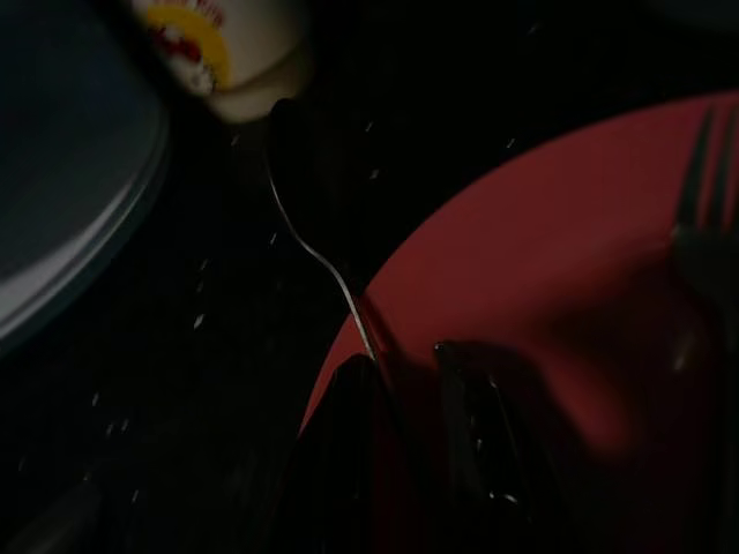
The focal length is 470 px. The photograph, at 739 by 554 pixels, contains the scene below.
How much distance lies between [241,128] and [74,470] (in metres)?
0.16

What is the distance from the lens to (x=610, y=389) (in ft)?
0.34

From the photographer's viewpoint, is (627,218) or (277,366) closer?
(627,218)

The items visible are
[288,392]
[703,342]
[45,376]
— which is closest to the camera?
[703,342]

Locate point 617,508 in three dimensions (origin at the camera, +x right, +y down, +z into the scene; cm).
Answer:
(4.8, 4.6, 9.2)

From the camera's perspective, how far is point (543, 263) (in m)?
0.12

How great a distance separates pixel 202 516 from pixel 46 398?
3.44 inches

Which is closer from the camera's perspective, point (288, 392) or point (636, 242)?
point (636, 242)

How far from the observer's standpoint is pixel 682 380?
0.10m

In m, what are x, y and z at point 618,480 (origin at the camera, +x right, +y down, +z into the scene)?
(0.050, 0.042, 0.095)

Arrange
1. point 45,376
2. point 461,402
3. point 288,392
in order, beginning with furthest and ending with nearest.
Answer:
point 45,376
point 288,392
point 461,402

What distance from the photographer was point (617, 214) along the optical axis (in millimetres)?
115

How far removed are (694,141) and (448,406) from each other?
0.10m

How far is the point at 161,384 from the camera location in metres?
0.16

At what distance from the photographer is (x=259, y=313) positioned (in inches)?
6.39

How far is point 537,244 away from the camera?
0.385 ft

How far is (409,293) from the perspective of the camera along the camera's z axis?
4.61 inches

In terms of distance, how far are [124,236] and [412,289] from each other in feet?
0.48

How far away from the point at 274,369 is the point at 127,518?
0.193 ft

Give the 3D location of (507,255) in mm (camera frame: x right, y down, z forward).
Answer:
(33, -5, 118)

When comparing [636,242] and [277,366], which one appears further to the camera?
[277,366]

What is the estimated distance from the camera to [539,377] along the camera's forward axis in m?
0.11

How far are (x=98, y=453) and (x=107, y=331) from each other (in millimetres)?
49
